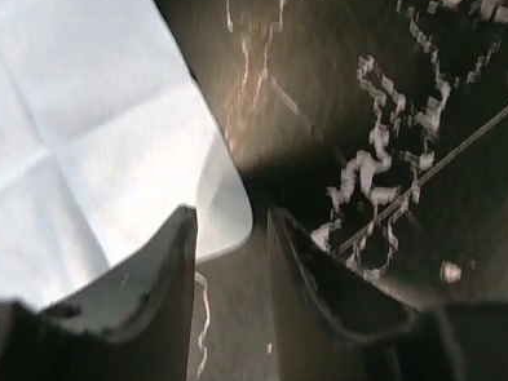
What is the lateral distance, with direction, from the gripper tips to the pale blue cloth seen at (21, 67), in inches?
left 2.9
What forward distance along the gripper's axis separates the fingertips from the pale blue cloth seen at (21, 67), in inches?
2.1
